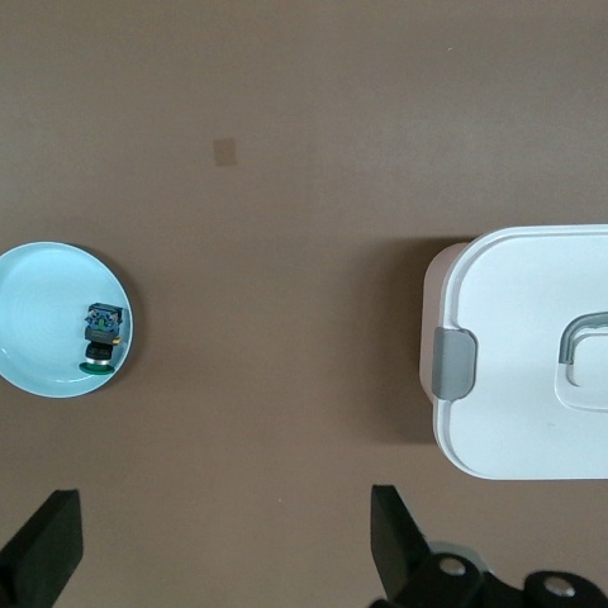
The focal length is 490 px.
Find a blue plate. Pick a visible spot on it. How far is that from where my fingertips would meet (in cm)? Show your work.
Where the fingertips would meet: at (229, 495), depth ~ 16.4 cm
Blue plate: at (34, 297), depth ~ 57.4 cm
Ahead = object depth - fingertip depth = 57.4 - 16.4 = 41.0 cm
Right of the fingertips ~ -25.4 cm
Down from the fingertips ~ -7.7 cm
Distance = sqrt(ahead**2 + right**2 + down**2) = sqrt(41.0**2 + (-25.4)**2 + (-7.7)**2) = 48.8 cm
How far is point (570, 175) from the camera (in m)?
0.548
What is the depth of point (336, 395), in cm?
60.2
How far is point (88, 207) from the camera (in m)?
0.555
